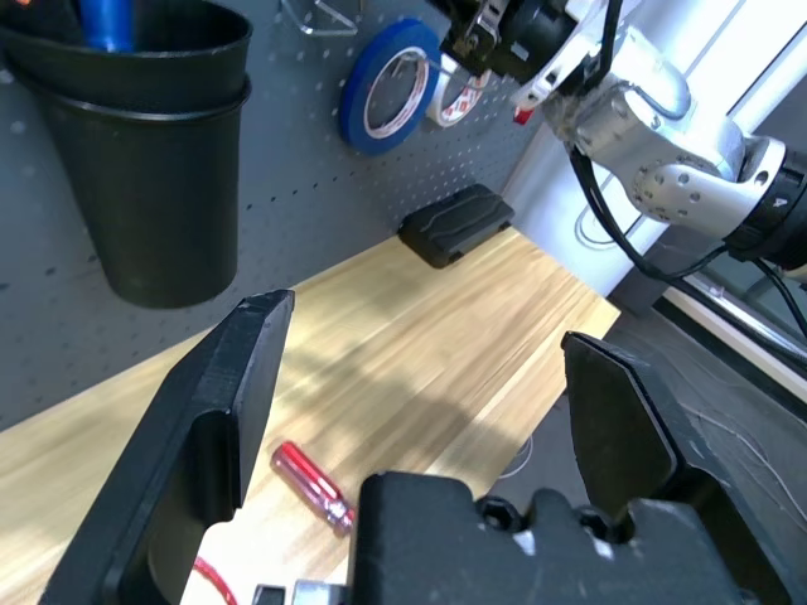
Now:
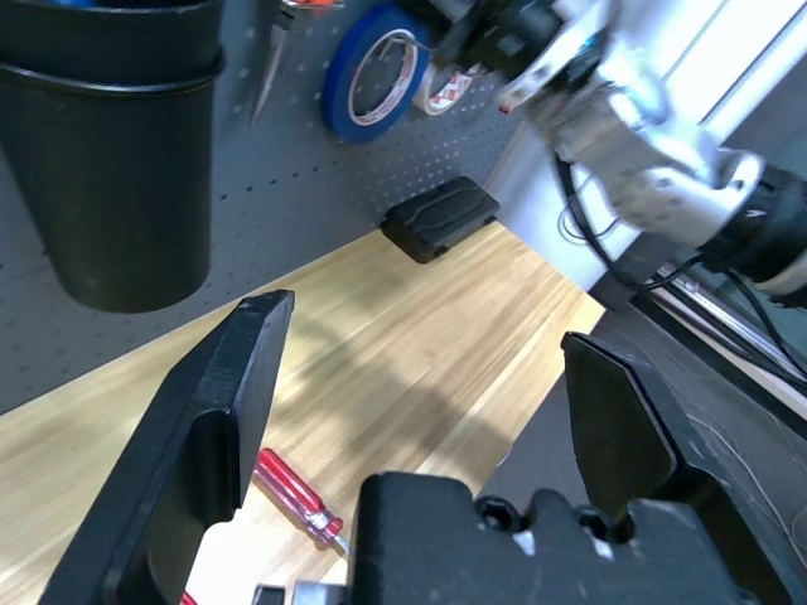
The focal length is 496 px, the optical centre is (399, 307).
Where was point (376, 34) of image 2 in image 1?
[389, 53]
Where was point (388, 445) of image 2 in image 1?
[403, 442]
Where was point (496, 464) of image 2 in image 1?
[505, 464]
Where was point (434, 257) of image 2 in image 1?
[449, 262]
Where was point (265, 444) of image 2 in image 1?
[284, 438]
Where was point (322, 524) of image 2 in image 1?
[340, 513]
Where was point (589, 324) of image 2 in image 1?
[603, 327]
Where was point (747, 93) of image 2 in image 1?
[763, 97]
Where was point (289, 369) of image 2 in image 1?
[309, 369]
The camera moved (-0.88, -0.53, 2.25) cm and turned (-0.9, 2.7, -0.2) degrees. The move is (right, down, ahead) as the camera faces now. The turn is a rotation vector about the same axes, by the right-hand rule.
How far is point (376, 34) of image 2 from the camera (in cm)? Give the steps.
Same point in image 1: (389, 53)
Lens distortion: small
Without the rotation = (389, 53) rotated by (0.9, -2.7, 0.2) degrees = (366, 42)
Shift in x = 366 − 376 = -10 px
Pixels from centre = 366 − 399 = -33 px
Depth = (focal length × move right − pixels from centre × move ahead) ÷ shift = (496 × (-0.88) − (-33) × 2.25) ÷ (-10) = (-436.48 − (-74.25)) ÷ (-10) = -362.23 ÷ (-10) = 36.2 cm
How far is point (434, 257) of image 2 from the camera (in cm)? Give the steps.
Same point in image 1: (449, 262)
Lens distortion: small
Without the rotation = (449, 262) rotated by (0.9, -2.7, 0.2) degrees = (426, 254)
Shift in x = 426 − 434 = -8 px, too small to triangulate
Depth by eye ≈ 64.5 cm
